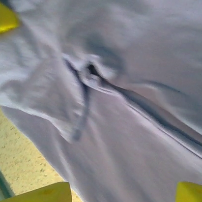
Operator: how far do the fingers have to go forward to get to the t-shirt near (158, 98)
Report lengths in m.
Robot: 0.110 meters
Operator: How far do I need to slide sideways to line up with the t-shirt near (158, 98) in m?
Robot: right 0.036 meters
